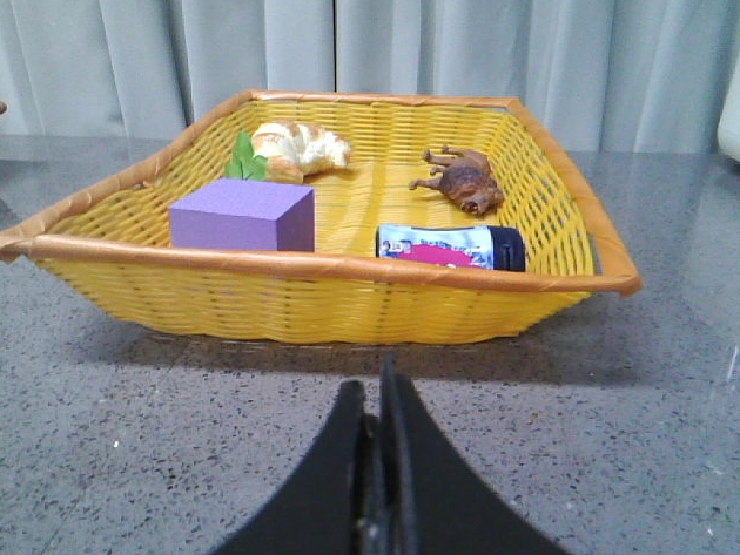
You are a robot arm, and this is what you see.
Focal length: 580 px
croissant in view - yes
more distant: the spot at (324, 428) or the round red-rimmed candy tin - no round red-rimmed candy tin in this image
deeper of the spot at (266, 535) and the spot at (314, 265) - the spot at (314, 265)
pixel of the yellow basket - (313, 291)
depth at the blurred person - not in this picture
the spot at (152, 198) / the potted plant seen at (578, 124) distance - potted plant not found
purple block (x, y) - (242, 215)
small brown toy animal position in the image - (461, 177)
